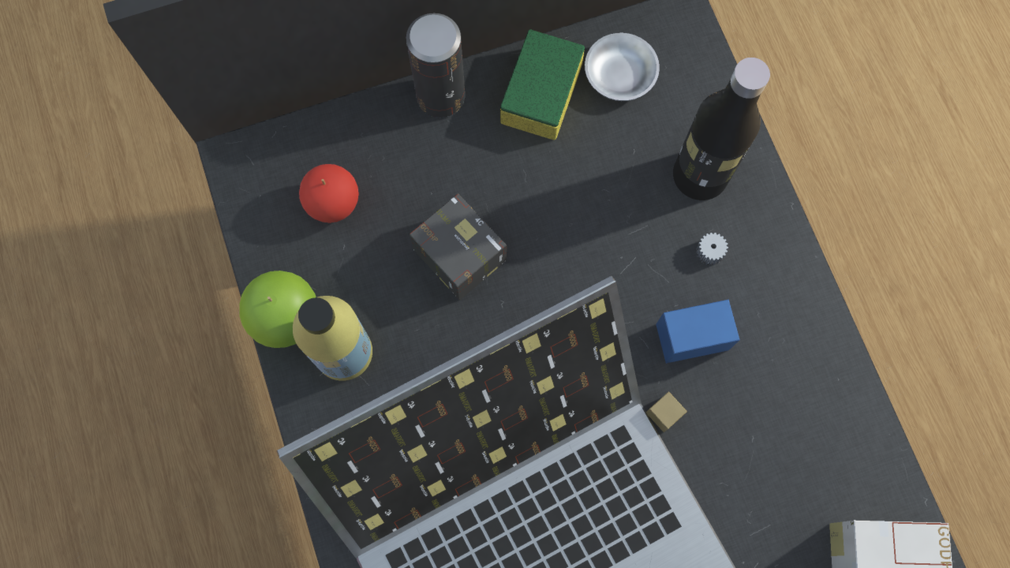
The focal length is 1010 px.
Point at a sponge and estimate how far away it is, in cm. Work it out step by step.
Location: (541, 84)
Endpoints: (525, 130), (557, 38)
Apparent span = √((557 - 525)² + (130 - 38)²) = 97 px
True span ≈ 10.5 cm
Depth = focal length × true span / apparent span = 1010 × 10.5 / 97 = 109.3 cm
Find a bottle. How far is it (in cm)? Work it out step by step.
Location: (332, 338)
Endpoints: (310, 358), (356, 316)
Apparent span = √((356 - 310)² + (358 - 316)²) = 62 px
True span ≈ 5.6 cm
Depth = focal length × true span / apparent span = 1010 × 5.6 / 62 = 91.2 cm
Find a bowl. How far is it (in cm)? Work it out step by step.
Location: (622, 66)
Endpoints: (585, 67), (659, 67)
Apparent span = 659 - 585 = 74 px
True span ≈ 8.1 cm
Depth = focal length × true span / apparent span = 1010 × 8.1 / 74 = 110.6 cm
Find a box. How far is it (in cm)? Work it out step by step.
Location: (458, 246)
Endpoints: (430, 215), (486, 276)
Apparent span = √((486 - 430)² + (276 - 215)²) = 83 px
True span ≈ 8.3 cm
Depth = focal length × true span / apparent span = 1010 × 8.3 / 83 = 101.0 cm
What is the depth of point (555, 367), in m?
0.906
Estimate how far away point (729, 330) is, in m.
0.989
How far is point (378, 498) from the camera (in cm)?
92.0
